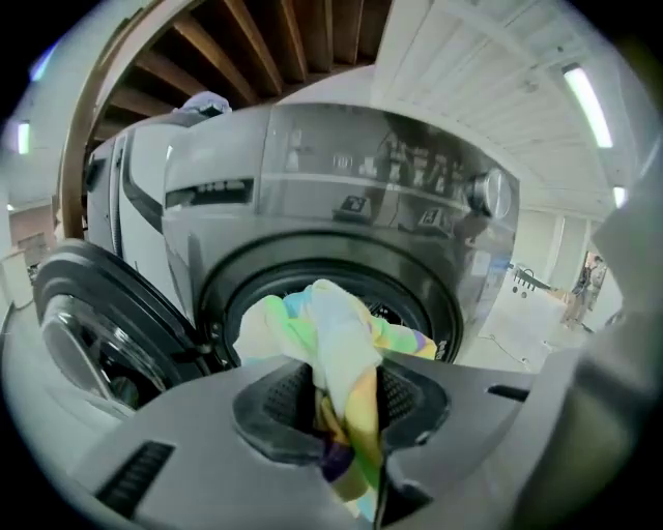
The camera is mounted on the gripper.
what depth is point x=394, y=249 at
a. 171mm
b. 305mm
a.
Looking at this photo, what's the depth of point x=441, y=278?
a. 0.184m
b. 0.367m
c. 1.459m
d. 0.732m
a.
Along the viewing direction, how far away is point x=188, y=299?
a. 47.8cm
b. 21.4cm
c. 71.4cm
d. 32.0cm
b.
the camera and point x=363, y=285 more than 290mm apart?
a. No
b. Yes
a.
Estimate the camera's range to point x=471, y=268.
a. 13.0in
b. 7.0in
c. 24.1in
b.
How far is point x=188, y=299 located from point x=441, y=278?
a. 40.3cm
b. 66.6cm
a.
